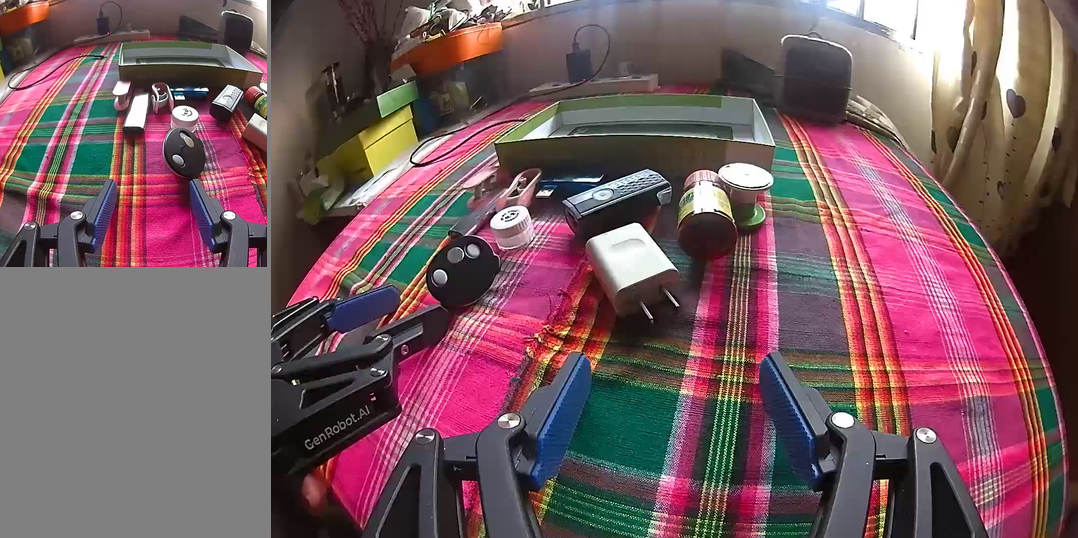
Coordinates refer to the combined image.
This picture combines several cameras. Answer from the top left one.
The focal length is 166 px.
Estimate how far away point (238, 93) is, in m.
0.188
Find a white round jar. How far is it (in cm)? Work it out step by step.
Location: (184, 117)
Endpoints: (170, 115), (197, 120)
Apparent span = sqrt((197 - 170)**2 + (120 - 115)**2) = 27 px
Real span ~ 2.7 cm
Distance = focal length * real span / apparent span = 166 * 2.7 / 27 = 16.6 cm
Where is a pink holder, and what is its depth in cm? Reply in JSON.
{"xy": [122, 94], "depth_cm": 17.6}
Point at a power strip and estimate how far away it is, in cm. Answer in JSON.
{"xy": [112, 36], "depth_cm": 45.0}
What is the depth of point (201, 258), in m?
0.086
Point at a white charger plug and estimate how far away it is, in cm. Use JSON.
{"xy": [262, 132], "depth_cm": 14.2}
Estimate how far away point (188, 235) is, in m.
0.099
